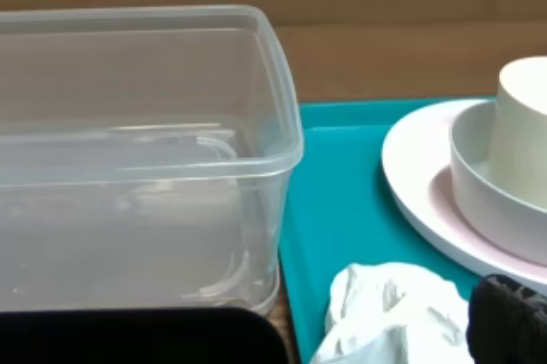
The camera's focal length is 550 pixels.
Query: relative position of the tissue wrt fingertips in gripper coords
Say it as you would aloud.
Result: three inches to the right, then four inches down, then four inches forward
